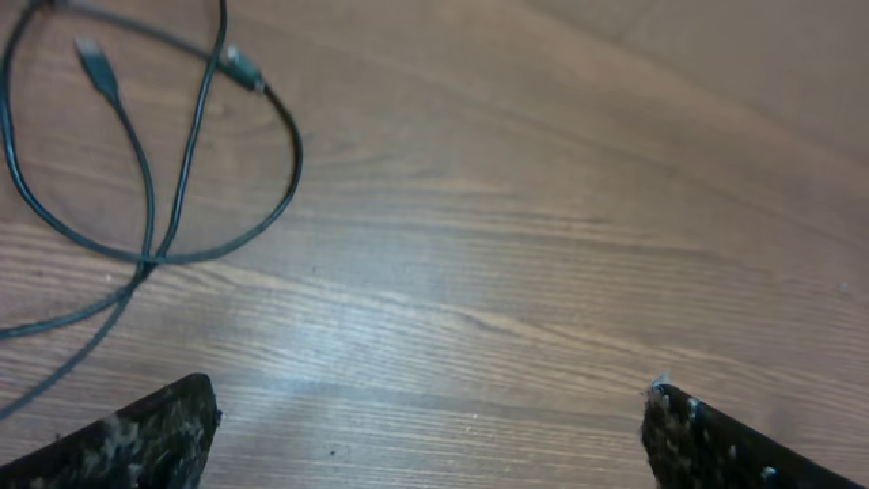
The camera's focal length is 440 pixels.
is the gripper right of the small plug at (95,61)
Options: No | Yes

Yes

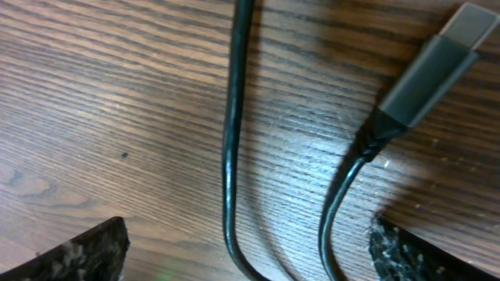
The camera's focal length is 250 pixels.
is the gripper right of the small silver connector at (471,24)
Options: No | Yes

No

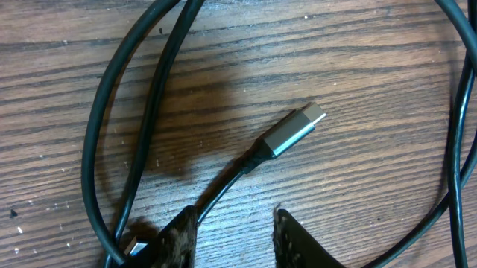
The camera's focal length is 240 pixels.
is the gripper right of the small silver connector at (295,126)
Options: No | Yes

No

